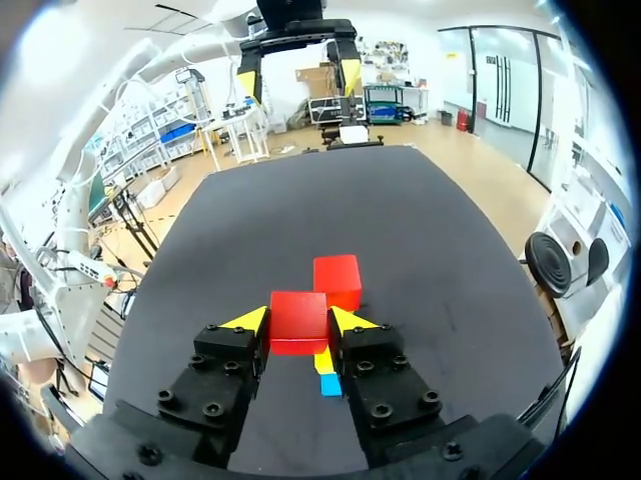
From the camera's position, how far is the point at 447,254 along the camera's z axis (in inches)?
10.44

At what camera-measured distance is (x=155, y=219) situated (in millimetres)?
2076

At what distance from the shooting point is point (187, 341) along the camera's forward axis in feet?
0.731

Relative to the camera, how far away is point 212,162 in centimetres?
308.6

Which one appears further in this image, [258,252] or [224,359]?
[258,252]

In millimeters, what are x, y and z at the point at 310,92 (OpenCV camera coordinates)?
(81, -2539, 3228)

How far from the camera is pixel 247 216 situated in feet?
1.350

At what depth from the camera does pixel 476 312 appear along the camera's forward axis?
0.619ft

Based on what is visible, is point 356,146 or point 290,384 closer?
point 290,384

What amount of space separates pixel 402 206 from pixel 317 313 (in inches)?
12.86

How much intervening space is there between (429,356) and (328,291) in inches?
6.28

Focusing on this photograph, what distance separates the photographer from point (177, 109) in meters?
3.109

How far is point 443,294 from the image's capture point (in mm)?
222

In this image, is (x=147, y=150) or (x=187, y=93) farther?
(x=187, y=93)

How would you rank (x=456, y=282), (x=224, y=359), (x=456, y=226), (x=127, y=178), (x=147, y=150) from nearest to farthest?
(x=224, y=359) → (x=456, y=282) → (x=456, y=226) → (x=147, y=150) → (x=127, y=178)

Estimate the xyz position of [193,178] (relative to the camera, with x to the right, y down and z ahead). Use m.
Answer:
(-1.660, -0.798, 2.739)

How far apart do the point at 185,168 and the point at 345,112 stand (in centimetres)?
280.1

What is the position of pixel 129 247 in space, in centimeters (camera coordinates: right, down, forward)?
(-197.2, 16.8, 175.0)

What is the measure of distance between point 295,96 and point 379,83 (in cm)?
167.1

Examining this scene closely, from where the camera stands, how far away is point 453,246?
0.899 ft

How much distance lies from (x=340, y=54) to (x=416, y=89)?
4.451 metres

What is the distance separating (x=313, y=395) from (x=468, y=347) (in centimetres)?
18.0

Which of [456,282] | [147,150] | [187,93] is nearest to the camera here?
[456,282]
